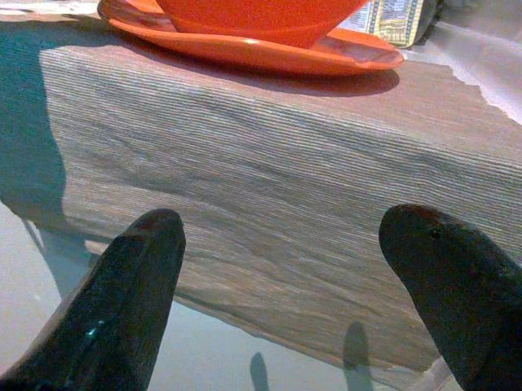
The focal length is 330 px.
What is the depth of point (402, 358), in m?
0.21
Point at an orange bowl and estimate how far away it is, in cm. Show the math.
Position in the image: (287, 22)
Endpoints: (173, 23), (339, 23)
Size in pixels = 339 − 173 = 166 px
Real size ≈ 10.3 cm
Distance = focal length × real size / size in pixels = 330 × 10.3 / 166 = 20.5 cm
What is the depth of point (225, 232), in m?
0.20
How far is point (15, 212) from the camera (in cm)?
25.0
